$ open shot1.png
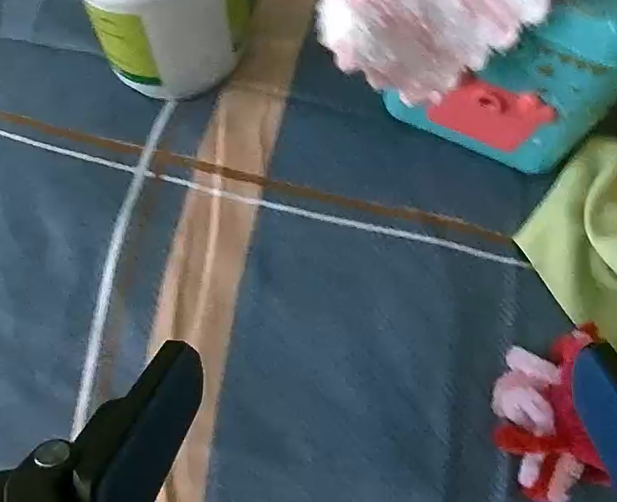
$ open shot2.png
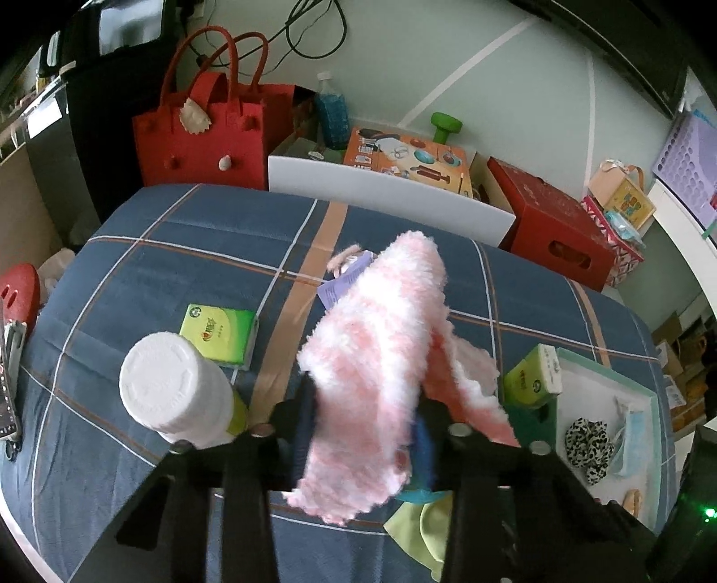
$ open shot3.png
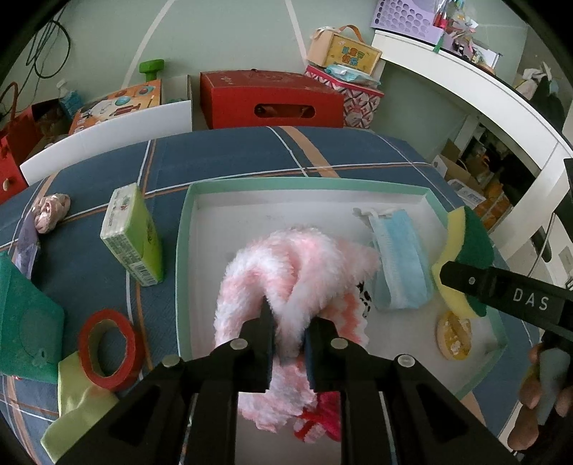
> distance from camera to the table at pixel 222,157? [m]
0.254 metres
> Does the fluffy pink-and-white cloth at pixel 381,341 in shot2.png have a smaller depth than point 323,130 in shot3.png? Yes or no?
Yes
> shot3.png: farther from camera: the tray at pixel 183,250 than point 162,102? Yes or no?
No
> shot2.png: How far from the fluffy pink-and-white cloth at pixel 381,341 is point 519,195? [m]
0.508 metres
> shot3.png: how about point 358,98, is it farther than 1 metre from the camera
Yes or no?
No
